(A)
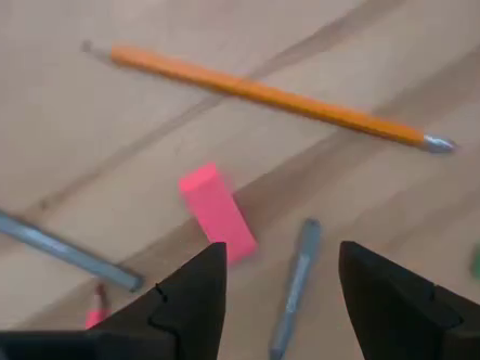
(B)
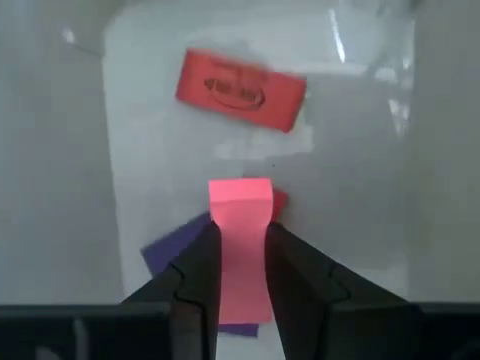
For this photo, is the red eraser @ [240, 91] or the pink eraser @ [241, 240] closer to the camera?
the pink eraser

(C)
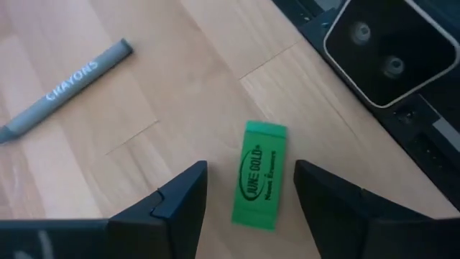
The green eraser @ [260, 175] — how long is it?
0.046 m

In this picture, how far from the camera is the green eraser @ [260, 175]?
0.102 m

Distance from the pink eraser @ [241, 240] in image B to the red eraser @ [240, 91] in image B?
0.057 m

